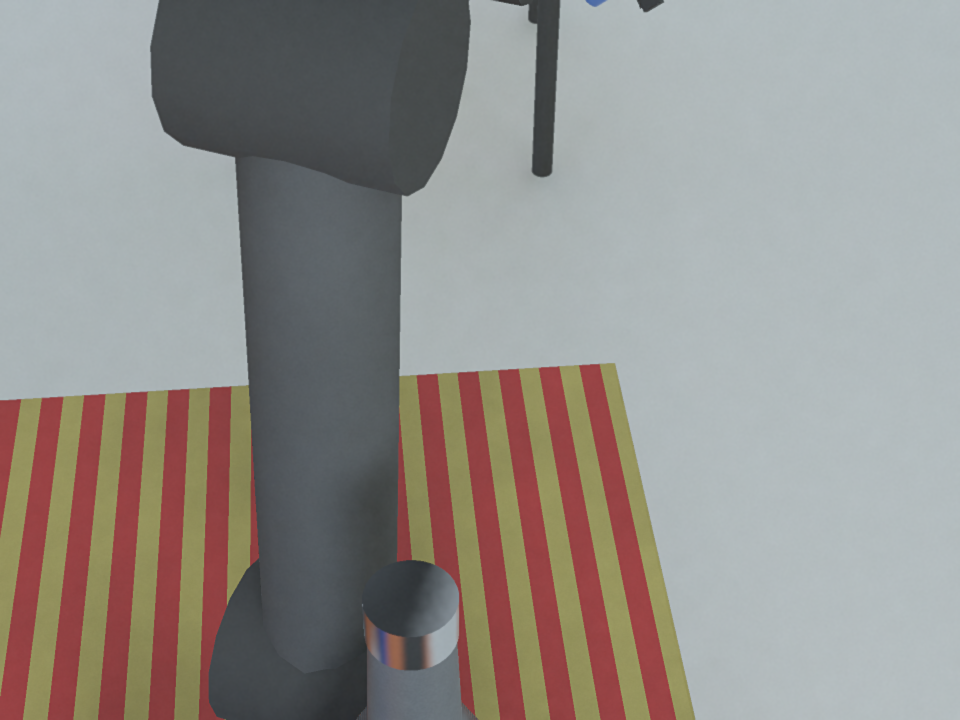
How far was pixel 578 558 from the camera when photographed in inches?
35.48

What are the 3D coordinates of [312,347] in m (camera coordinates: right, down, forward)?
(-0.054, -0.004, 0.530)

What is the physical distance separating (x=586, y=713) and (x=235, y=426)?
28.4 centimetres

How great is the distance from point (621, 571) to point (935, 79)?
165.9 centimetres

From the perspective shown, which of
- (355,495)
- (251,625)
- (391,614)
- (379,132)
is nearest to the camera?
(379,132)

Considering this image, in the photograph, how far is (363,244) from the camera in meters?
0.510

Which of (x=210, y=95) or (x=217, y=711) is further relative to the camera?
(x=217, y=711)

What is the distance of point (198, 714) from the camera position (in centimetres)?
82.5

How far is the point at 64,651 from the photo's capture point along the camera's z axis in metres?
0.853

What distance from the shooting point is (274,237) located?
50.7cm

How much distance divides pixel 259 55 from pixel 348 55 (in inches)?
1.05

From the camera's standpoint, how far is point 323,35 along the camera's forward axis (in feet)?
1.501

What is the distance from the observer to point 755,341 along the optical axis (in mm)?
1951

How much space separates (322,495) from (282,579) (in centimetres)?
5.0

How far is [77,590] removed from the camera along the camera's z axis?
882 millimetres

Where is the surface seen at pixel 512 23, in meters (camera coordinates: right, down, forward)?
(0.049, -0.508, 2.458)

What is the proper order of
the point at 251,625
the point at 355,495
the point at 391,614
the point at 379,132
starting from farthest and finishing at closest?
the point at 251,625 → the point at 355,495 → the point at 391,614 → the point at 379,132

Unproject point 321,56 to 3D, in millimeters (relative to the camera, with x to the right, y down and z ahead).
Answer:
(-45, -85, 458)

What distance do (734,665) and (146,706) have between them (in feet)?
2.940

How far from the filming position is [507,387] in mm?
998

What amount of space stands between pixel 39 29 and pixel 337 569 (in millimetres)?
2021

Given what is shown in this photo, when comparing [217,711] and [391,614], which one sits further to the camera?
[217,711]
